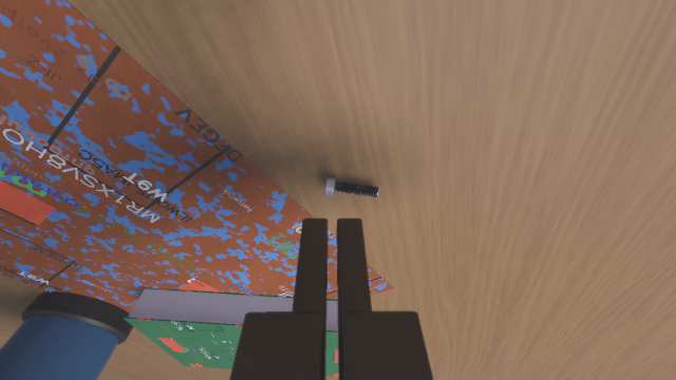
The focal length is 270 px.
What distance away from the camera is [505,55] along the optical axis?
0.318 feet

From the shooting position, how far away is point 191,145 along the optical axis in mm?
131

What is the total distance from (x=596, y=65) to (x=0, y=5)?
0.211 m

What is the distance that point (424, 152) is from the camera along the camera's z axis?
0.127 m

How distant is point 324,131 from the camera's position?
0.400 ft

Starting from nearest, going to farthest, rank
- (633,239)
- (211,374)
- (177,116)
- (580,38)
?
(580,38) → (177,116) → (633,239) → (211,374)

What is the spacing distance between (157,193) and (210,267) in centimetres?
7.9

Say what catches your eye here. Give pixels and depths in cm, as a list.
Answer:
- bolt (348, 188): 13.5 cm
- book (212, 324): 21.8 cm

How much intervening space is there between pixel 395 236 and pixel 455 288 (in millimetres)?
84

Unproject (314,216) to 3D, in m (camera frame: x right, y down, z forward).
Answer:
(-0.014, 0.016, 0.162)

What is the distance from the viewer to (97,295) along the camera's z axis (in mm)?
254

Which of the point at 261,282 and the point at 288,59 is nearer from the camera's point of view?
the point at 288,59

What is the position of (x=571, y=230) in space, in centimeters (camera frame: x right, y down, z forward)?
(13.7, 2.4, 15.9)

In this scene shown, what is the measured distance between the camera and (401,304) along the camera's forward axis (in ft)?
0.773

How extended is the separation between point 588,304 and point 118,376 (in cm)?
70.4

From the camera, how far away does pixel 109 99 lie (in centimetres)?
11.6

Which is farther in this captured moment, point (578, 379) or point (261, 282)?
point (578, 379)

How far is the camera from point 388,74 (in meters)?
0.103
